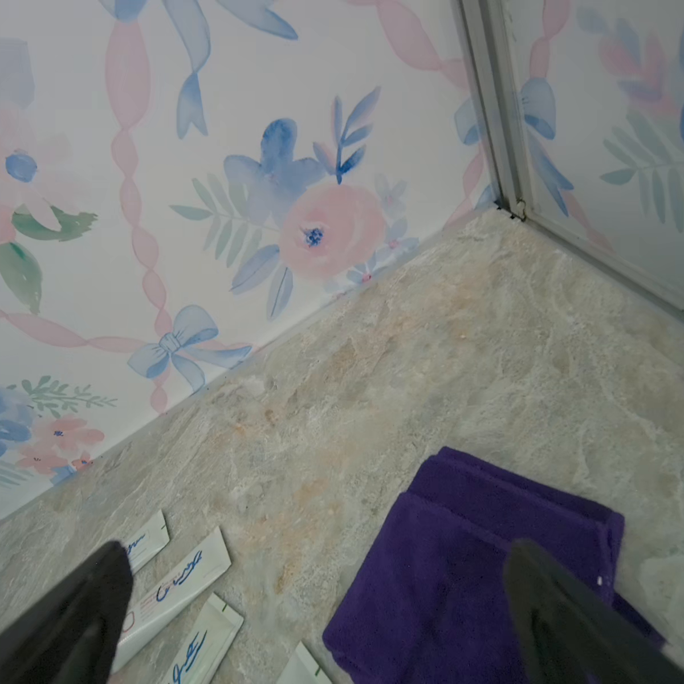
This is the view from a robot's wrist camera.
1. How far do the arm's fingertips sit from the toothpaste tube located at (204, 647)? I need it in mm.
approximately 339 mm
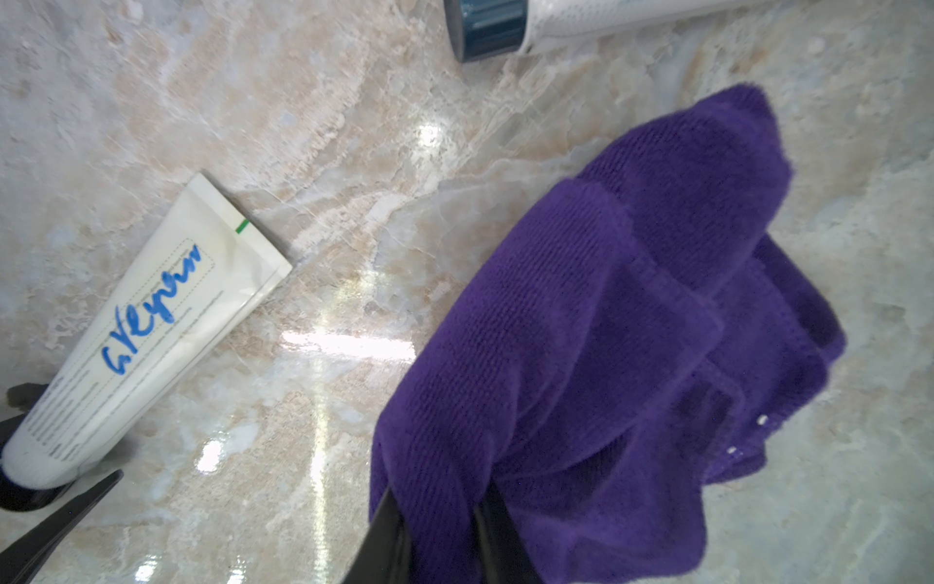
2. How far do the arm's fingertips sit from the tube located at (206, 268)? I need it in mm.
approximately 131 mm
